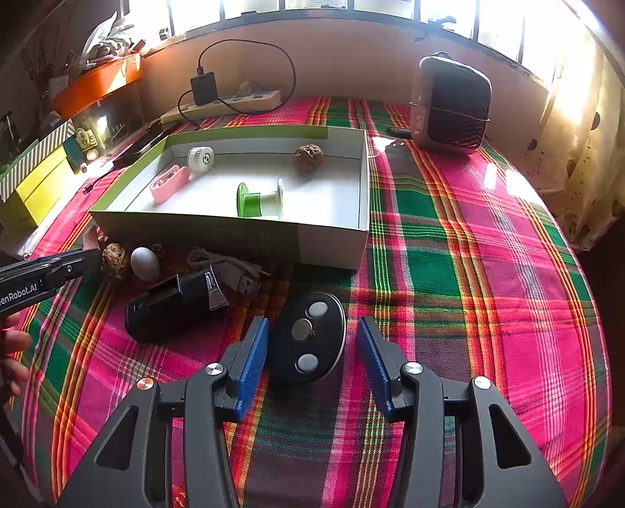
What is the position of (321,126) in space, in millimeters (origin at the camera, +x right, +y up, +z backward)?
(10, 133, -211)

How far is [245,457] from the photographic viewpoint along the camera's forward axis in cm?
8.3

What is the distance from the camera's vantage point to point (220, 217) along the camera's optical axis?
5.06 inches

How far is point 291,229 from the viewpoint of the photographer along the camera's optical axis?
5.06 inches

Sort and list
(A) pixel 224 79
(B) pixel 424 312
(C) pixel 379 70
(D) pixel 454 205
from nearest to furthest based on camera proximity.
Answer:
1. (B) pixel 424 312
2. (D) pixel 454 205
3. (C) pixel 379 70
4. (A) pixel 224 79

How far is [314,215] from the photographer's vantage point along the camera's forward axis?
17.9 centimetres

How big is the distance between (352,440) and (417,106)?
332 millimetres

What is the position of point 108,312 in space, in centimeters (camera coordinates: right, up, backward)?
(-14.9, -3.7, -12.8)

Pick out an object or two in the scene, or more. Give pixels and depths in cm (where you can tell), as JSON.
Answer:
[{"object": "plaid tabletop", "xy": [469, 274], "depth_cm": 14.6}, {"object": "open white box", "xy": [332, 235], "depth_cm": 12.7}, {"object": "USB cable", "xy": [234, 270]}, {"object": "pink clip", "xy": [169, 188], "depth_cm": 19.8}, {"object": "green-and-white spool", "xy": [260, 200], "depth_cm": 15.4}, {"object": "brown walnut-like ball", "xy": [309, 156], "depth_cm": 19.9}]

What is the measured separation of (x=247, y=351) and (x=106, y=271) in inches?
5.11

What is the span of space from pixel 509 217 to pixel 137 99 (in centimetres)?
77.6

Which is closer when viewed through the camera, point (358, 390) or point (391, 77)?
point (358, 390)

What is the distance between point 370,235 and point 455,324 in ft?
0.282

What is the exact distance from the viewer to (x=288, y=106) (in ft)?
1.237

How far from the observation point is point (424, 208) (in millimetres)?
190

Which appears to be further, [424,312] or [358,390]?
[424,312]

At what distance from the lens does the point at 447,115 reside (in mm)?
219

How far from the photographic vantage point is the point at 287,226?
12.7cm
